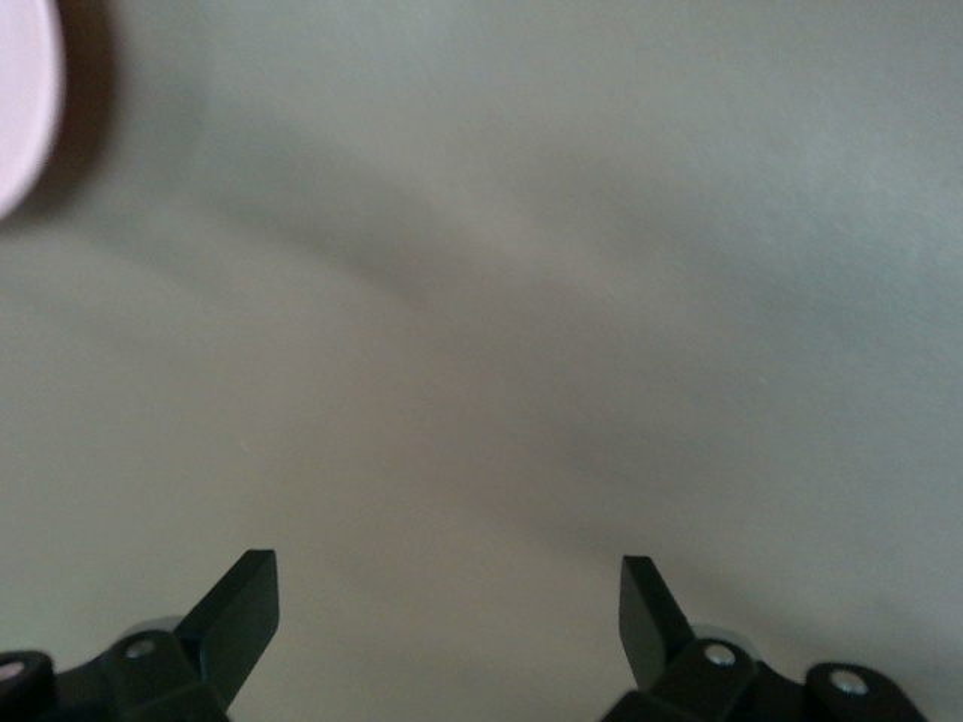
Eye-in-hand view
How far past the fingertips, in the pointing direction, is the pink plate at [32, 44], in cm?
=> 7.9
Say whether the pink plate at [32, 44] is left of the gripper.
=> yes
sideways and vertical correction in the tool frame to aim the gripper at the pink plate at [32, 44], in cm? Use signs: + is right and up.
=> [-16.8, 18.3]
